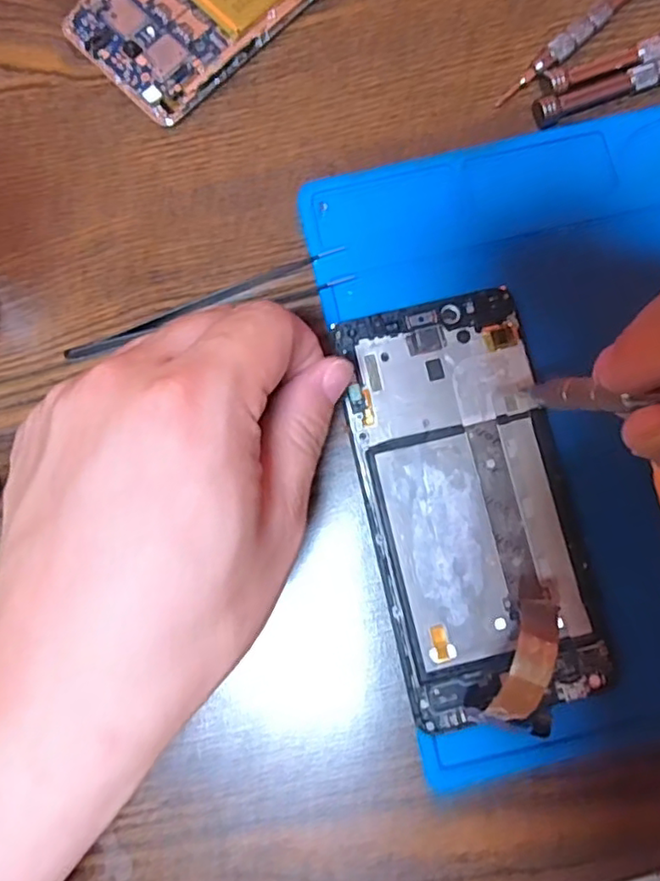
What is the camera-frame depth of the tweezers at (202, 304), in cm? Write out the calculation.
Edges: (65, 359), (341, 252)
True span across the line of sight ≈ 11.7 cm
Span in the image = sqrt((341 - 65)^2 + (359 - 252)^2) = 296 px
Focal length ≈ 620 px
Depth = focal length * true span / span in the image = 620 * 11.7 / 296 = 24.5 cm
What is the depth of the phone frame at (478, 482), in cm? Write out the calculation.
Edges: (432, 302), (532, 736)
True span across the line of sight ≈ 16.3 cm
Span in the image = sqrt((532 - 432)^2 + (736 - 302)^2) = 445 px
Depth = focal length * true span / span in the image = 620 * 16.3 / 445 = 22.7 cm
